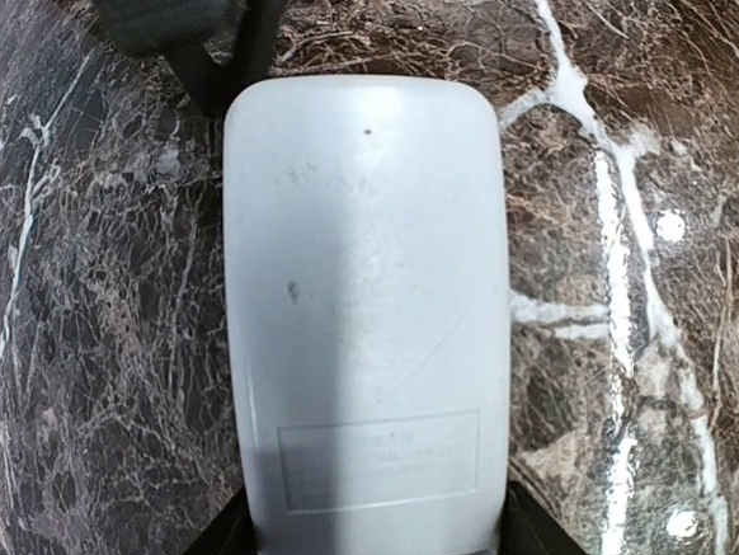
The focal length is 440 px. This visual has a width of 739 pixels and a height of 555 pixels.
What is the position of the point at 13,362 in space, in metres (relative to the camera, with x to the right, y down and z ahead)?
(-0.153, 0.037, 0.141)

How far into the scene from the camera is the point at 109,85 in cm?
15.3

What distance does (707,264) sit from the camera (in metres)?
0.097

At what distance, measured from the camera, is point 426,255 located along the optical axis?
0.254 ft

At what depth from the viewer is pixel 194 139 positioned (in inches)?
5.37

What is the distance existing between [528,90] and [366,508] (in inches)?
4.64

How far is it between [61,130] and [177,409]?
138 mm

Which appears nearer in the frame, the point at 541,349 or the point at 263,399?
the point at 263,399

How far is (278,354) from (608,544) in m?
0.102

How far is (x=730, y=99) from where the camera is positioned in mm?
101

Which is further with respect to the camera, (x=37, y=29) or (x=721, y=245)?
(x=37, y=29)

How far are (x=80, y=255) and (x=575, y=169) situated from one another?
17.0 centimetres

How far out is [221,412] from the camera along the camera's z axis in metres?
0.119

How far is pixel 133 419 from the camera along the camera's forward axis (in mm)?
124

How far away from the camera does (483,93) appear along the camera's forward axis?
118 mm

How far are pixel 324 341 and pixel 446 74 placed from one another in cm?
9.2

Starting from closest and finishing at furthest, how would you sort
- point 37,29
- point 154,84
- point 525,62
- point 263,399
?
point 263,399
point 525,62
point 154,84
point 37,29

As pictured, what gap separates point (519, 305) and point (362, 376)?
52mm

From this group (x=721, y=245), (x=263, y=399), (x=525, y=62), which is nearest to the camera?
(x=263, y=399)

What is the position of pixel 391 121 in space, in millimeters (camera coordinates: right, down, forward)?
(4, -29, 77)

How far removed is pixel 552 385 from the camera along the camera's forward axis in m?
0.102

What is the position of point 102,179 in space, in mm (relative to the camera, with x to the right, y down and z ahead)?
(-103, -37, 143)
